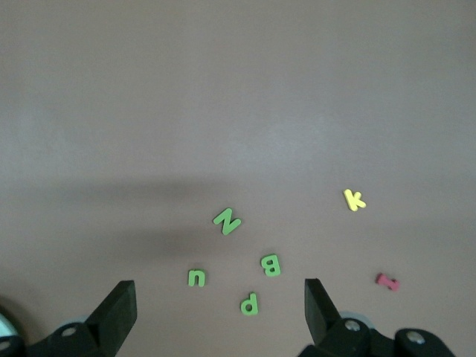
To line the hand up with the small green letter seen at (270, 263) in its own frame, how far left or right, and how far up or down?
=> right 59 millimetres; down 95 millimetres
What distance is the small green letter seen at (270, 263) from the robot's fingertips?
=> 277 millimetres
